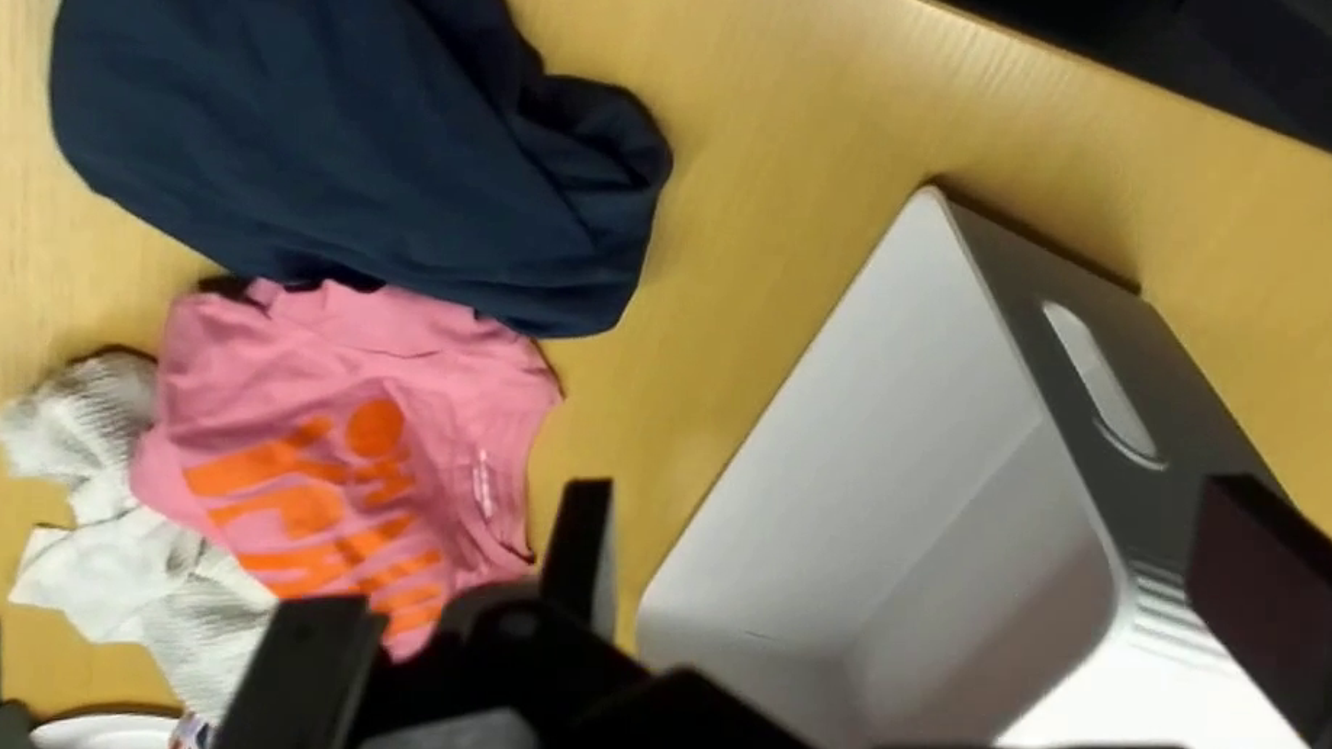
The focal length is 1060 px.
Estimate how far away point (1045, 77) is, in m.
0.527
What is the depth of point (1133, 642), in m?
0.339
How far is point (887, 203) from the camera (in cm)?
56.6
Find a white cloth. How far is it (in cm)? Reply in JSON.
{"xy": [129, 572], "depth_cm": 65.9}
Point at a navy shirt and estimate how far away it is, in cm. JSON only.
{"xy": [309, 108], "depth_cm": 45.8}
